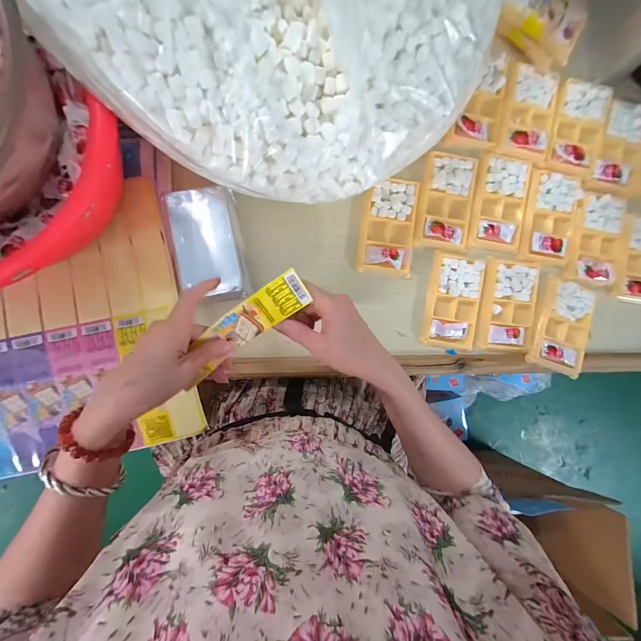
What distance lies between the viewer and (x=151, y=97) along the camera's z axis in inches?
9.17

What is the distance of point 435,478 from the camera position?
334 mm

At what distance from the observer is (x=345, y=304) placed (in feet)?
0.929

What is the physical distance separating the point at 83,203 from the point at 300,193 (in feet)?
0.665

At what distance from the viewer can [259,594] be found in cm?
15.8

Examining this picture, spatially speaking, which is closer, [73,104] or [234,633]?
[234,633]

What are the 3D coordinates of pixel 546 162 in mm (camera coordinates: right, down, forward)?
(331, -232, 428)

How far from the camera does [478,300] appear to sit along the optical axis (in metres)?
0.427

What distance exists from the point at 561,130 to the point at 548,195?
0.314 ft

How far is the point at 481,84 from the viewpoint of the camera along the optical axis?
41.4cm

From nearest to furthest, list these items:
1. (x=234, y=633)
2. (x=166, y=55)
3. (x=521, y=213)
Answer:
(x=234, y=633), (x=166, y=55), (x=521, y=213)

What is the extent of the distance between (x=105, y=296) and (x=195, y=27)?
305 mm

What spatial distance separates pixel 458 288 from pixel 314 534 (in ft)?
1.180

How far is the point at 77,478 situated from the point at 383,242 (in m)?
0.409

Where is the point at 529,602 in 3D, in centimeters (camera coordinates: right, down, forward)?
(13.3, 17.9, 18.6)

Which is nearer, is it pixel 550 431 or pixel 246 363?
pixel 246 363

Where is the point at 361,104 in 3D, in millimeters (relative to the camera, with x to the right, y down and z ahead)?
(39, -206, 279)

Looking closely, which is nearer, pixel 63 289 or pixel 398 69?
pixel 398 69

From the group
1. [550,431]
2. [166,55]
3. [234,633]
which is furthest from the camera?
[550,431]

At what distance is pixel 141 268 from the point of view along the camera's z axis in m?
0.384

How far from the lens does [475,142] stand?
42.2 cm

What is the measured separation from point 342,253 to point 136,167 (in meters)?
0.292

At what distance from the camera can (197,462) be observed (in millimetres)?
252
